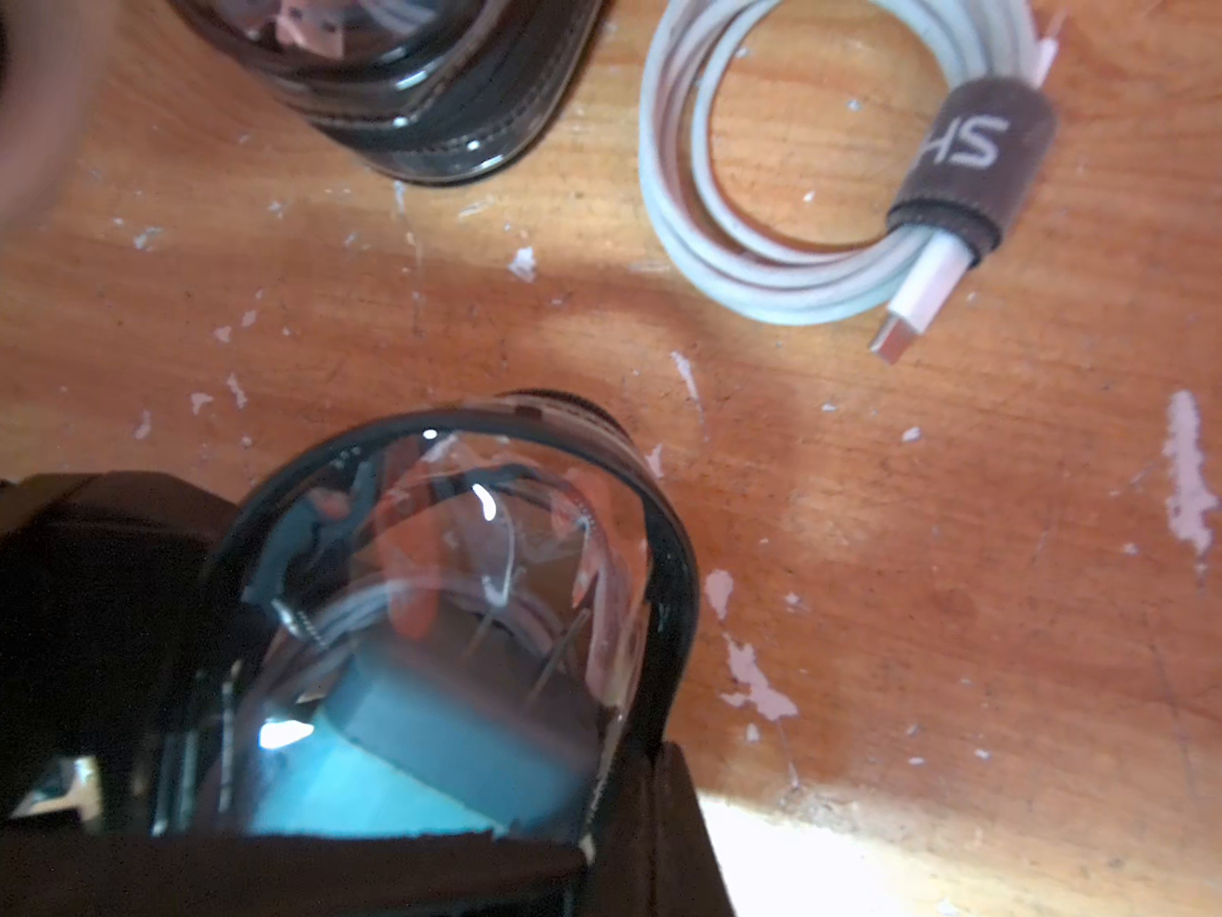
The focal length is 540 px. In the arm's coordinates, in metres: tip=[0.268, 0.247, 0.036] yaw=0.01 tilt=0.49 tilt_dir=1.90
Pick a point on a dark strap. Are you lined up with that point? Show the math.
Dark strap: pixel (972, 157)
Going straight down, the gripper lands at: (676, 716)
Error right in the image ≈ 0.052 m
Error up in the image ≈ 0.099 m
Image right, in the arm's axes = (cos(yaw), sin(yaw)) = (cos(0.01), sin(0.01)) = (1.000, 0.010)
Image up, in the arm's axes = (-sin(yaw), cos(yaw)) = (-0.010, 1.000)
Move = error right × image right + error up × image up = 0.052 × (1.000, 0.010) + 0.099 × (-0.010, 1.000) = (0.051, 0.100) m
Goal = tip + move = (0.268, 0.247) + (0.051, 0.100) = (0.319, 0.347) m
Length of the move = √(0.051² + 0.100²) = 0.112 m
Lined up (within 0.02 m)? 0.112 ≥ 0.02, so no
